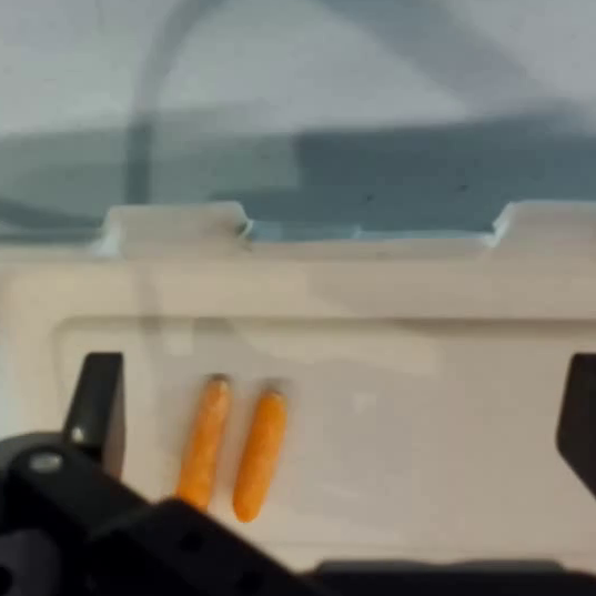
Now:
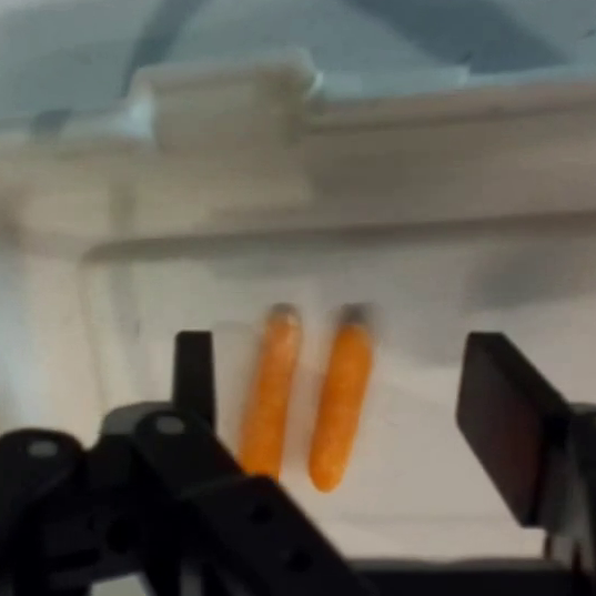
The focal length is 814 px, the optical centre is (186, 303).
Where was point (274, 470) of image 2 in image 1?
[204, 503]
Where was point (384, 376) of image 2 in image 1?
[296, 434]
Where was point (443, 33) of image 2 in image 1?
[351, 181]
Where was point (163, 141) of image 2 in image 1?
[128, 257]
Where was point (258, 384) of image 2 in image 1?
[195, 435]
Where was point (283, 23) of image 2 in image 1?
[228, 164]
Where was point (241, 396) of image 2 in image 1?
[181, 443]
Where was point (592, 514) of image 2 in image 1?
on the gripper
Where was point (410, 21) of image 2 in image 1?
[326, 170]
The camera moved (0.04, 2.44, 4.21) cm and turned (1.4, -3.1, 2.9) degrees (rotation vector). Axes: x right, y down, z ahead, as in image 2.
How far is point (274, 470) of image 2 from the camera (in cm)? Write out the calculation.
In image 1: (204, 503)
Lens distortion: small
Corrected for the turn = (204, 503) rotated by (-1.4, 3.1, -2.9) degrees = (259, 523)
Shift in y = 523 − 470 = 53 px
Pixels from centre = 523 − 303 = 220 px
Depth = (focal length × move down − pixels from centre × move ahead) ÷ shift = (814 × 2.44 − 220 × 4.21) ÷ 53 = (1986.16 − 926.2) ÷ 53 = 1059.96 ÷ 53 = 20.0 cm
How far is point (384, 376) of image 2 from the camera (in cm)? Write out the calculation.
In image 1: (296, 434)
Lens distortion: small
Corrected for the turn = (296, 434) rotated by (-1.4, 3.1, -2.9) degrees = (349, 449)
Shift in y = 449 − 376 = 73 px
Pixels from centre = 449 − 303 = 146 px
Depth = (focal length × move down − pixels from centre × move ahead) ÷ shift = (814 × 2.44 − 146 × 4.21) ÷ 73 = (1986.16 − 614.66) ÷ 73 = 1371.5 ÷ 73 = 18.8 cm
